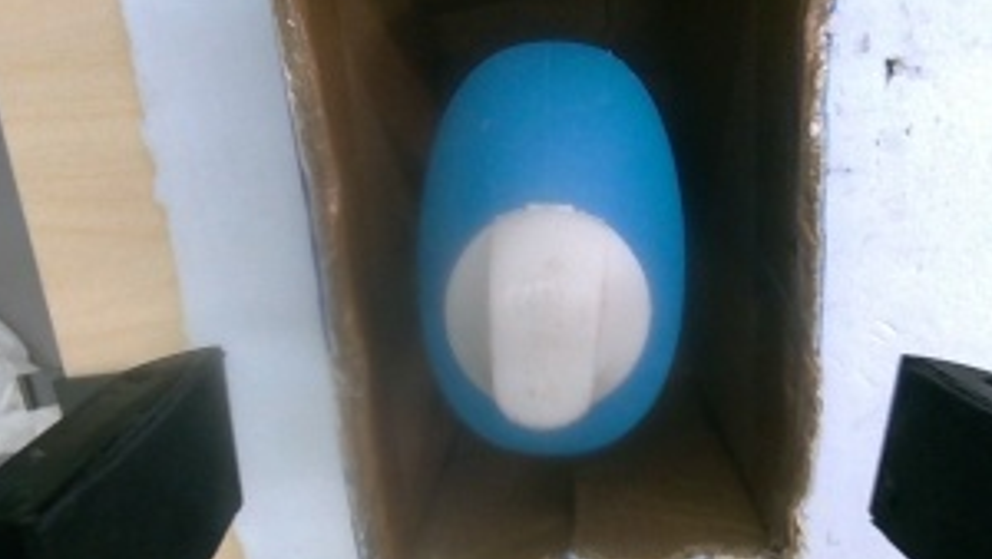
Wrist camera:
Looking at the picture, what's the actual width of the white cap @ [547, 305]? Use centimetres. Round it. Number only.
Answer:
3
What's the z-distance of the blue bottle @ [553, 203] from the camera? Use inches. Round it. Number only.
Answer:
5
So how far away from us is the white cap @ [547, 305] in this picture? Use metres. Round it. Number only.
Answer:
0.11
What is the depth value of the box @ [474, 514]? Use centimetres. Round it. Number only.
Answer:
18
